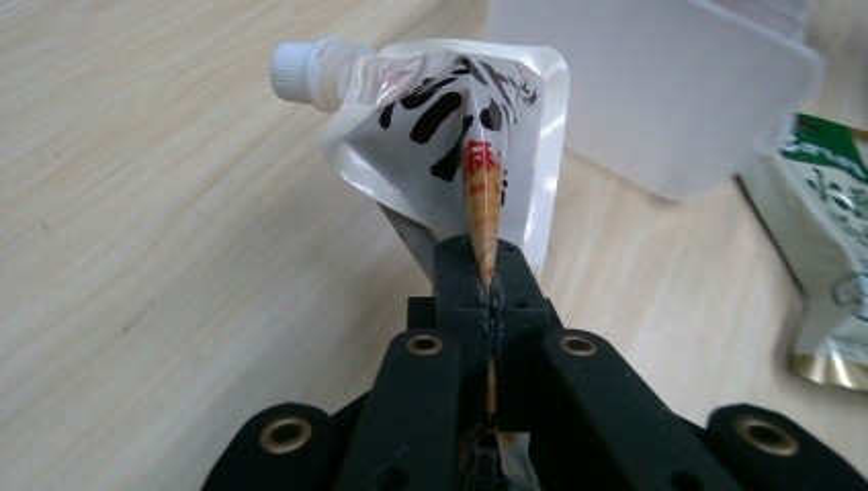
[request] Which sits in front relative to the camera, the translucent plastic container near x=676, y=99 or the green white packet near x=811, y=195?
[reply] The translucent plastic container is the nearer one.
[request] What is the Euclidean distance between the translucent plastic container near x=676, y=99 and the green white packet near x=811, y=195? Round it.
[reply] Estimated: 5 in.
